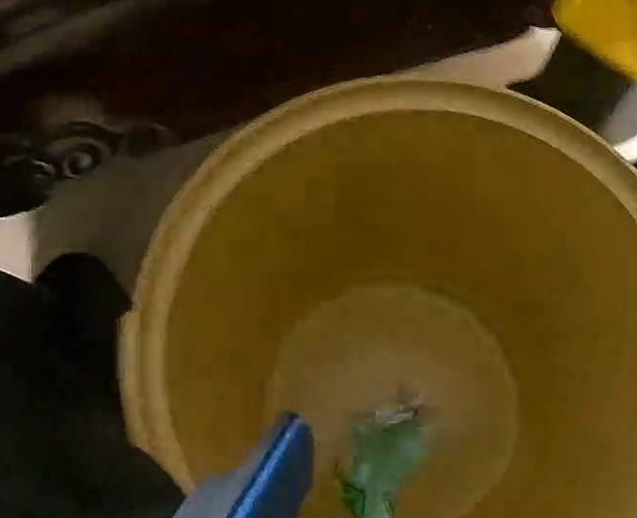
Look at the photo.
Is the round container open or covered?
It is open at the top.
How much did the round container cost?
The photo can't tell me what it cost.
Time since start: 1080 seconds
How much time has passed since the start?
1080 seconds have passed since the start.
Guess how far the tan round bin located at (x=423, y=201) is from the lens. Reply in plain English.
Around 418mm.
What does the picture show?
A view down into a round, yellowish-tan container with a crumpled green item inside, a blue-edged gripper tip at the bottom, and dark carved furniture behind.
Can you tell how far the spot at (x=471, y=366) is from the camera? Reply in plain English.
502mm from the camera.
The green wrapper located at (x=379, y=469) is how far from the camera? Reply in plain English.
Estimated at 472mm.
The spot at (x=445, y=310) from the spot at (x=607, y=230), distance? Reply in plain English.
Around 215mm.
